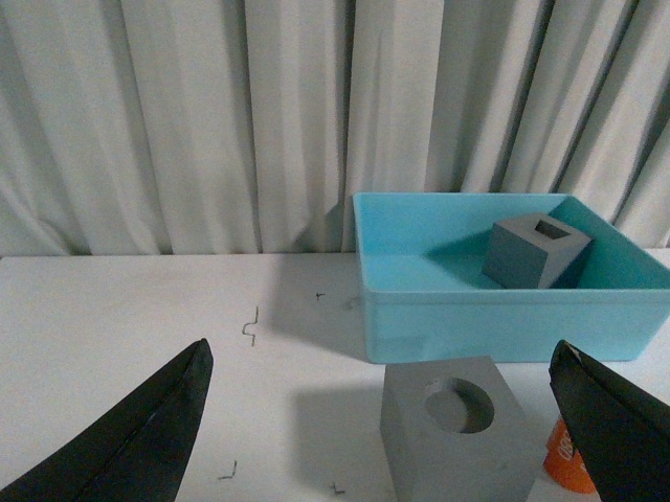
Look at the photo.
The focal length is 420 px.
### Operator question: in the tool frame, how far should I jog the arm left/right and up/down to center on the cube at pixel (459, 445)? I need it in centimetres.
7.3 right; 17.5 down

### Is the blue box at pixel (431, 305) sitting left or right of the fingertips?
right

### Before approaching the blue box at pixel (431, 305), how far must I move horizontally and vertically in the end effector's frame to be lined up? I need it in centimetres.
8.2 right; 16.6 down

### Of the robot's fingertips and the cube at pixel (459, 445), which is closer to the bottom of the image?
the cube at pixel (459, 445)

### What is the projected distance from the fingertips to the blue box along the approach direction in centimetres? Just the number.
23.9

